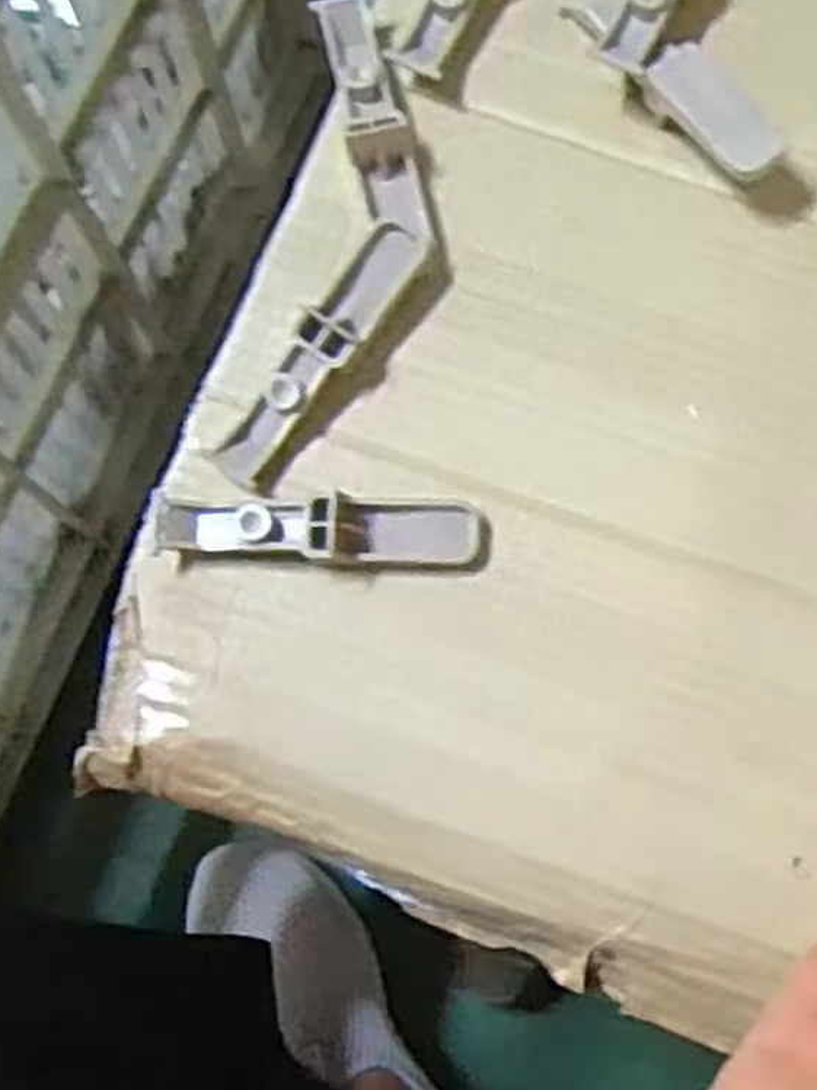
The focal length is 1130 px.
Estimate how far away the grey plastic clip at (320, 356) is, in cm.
36.3
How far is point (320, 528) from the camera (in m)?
0.344
